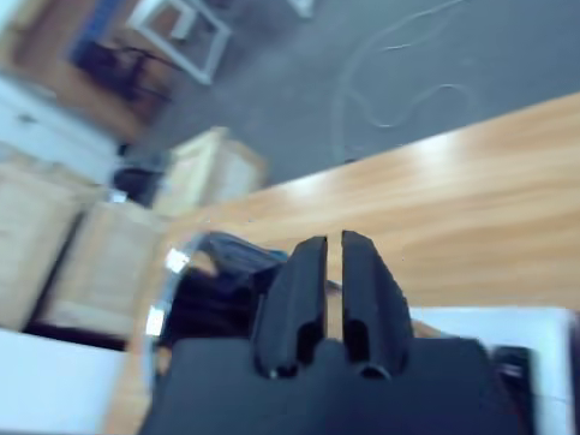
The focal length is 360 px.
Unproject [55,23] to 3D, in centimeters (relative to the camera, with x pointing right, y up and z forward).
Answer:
(-204.5, 169.4, 355.3)

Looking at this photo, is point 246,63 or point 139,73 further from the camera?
point 139,73

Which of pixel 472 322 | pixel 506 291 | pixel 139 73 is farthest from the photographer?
pixel 139 73

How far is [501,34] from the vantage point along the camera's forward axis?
1.531 meters

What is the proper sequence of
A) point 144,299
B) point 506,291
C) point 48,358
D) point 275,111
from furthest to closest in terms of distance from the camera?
point 275,111, point 144,299, point 48,358, point 506,291

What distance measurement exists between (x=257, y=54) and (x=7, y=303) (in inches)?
105.06

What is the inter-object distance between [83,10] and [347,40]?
269.5 cm

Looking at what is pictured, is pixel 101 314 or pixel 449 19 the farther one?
pixel 449 19

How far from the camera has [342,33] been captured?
243.8cm

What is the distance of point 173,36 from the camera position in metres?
4.081

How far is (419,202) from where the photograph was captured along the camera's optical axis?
0.483m

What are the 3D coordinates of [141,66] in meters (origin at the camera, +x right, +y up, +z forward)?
(-1.464, 1.486, 3.945)

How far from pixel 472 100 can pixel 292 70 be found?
150.7 cm

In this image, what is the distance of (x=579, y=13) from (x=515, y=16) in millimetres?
262

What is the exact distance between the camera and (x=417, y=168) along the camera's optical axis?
0.514 m

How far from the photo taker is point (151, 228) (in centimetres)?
126.9

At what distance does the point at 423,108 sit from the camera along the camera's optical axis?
5.403 ft

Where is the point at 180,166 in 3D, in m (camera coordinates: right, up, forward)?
(-0.459, 0.212, 1.621)

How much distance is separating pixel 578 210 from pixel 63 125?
164.86 inches

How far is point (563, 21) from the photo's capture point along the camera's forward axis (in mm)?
1344

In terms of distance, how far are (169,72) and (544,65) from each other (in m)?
3.735

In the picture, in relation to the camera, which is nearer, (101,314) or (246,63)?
(101,314)

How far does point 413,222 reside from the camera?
0.476 metres
